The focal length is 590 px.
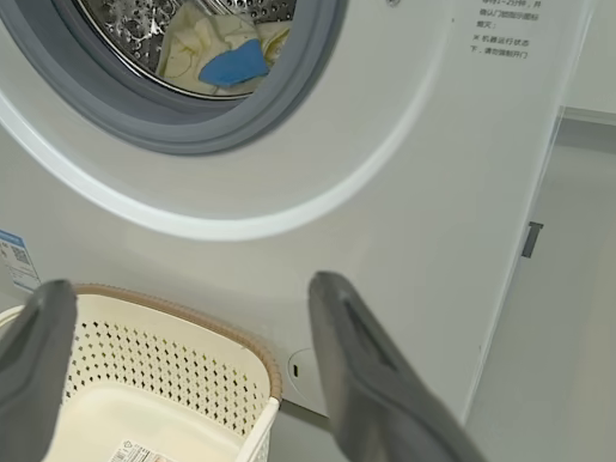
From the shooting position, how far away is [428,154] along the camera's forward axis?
0.388 meters

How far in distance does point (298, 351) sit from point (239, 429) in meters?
0.118

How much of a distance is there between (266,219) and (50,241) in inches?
11.84

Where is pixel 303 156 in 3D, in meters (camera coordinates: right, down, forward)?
(-0.005, -0.056, 0.453)

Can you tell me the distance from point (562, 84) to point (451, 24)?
64mm

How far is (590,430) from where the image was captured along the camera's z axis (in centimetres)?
66.4

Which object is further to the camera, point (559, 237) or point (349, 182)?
point (559, 237)

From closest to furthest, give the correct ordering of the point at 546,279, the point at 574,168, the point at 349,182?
the point at 349,182
the point at 546,279
the point at 574,168

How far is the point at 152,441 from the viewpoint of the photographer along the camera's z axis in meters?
0.618

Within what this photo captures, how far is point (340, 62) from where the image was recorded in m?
0.393

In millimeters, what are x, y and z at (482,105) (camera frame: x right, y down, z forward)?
(96, -70, 355)

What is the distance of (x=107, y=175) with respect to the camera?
56.3 cm

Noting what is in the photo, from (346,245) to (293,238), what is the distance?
4.4cm

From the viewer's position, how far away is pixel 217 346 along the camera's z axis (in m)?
0.580

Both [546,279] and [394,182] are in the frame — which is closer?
[394,182]

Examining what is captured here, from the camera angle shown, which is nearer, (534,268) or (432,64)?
(432,64)

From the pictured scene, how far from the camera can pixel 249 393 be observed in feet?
1.902

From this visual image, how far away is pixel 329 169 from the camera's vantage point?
449 mm

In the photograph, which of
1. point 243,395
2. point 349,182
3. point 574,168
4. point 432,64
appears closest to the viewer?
point 432,64

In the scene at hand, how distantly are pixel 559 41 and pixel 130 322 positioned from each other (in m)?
0.476

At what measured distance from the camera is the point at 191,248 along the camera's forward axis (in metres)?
0.545

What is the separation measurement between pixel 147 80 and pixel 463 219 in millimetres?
328

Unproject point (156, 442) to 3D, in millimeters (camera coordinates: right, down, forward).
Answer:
(-161, 227, 618)
